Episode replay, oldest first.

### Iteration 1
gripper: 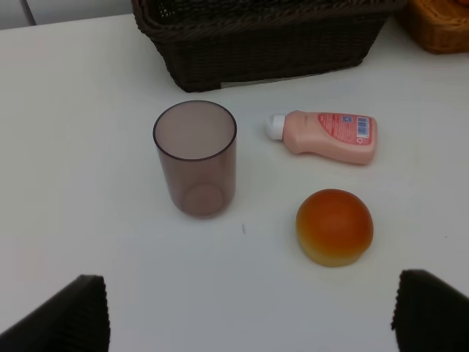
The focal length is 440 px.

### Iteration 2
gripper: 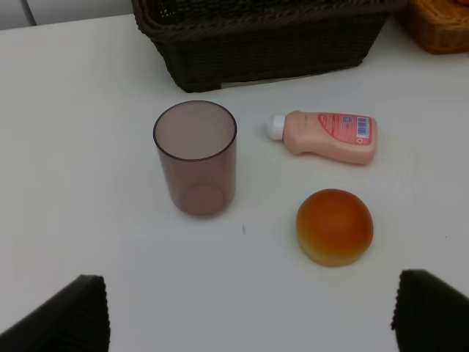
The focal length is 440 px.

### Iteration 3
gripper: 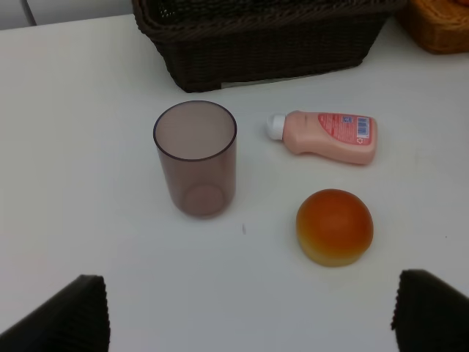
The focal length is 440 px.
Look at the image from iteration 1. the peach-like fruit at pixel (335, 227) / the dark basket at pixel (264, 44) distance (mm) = 221
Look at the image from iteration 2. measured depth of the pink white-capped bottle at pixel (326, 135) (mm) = 451
